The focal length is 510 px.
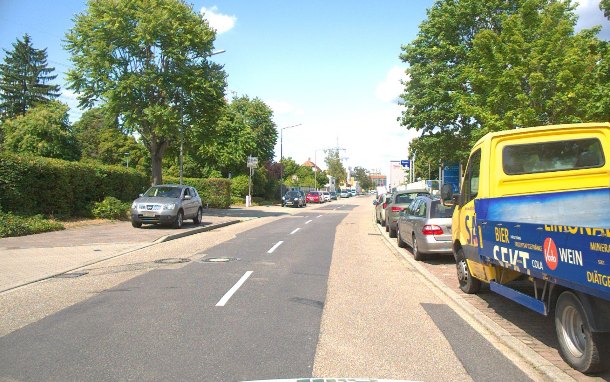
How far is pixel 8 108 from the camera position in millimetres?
65116

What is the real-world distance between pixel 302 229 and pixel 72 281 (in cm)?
1236

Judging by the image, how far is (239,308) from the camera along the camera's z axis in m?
6.82

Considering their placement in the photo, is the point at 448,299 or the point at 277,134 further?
the point at 277,134

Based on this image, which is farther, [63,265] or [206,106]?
[206,106]

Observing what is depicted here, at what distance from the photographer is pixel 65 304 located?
283 inches

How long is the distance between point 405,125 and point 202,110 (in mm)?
11320

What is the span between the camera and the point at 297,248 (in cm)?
1404

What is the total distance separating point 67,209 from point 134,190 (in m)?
6.57

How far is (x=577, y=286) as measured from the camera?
14.3 feet

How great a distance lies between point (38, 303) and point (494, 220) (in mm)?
6399

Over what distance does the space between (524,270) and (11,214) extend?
16.9m

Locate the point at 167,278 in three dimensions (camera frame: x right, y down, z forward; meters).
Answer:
(-2.54, 1.54, 9.17)

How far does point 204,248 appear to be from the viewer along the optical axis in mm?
14042

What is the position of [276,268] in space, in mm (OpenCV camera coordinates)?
(-670, 1527, 10202)

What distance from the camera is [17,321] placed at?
6.21 meters

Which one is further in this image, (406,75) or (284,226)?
(406,75)

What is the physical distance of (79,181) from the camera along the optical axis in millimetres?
21703

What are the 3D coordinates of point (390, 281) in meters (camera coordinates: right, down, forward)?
(1.45, 1.59, 9.16)

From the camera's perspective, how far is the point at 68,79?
88.9 ft

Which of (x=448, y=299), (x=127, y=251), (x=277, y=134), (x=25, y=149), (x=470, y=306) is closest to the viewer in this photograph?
(x=470, y=306)

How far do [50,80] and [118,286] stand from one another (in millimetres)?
69454

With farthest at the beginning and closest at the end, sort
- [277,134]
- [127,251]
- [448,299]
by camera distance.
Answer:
[277,134] > [127,251] > [448,299]
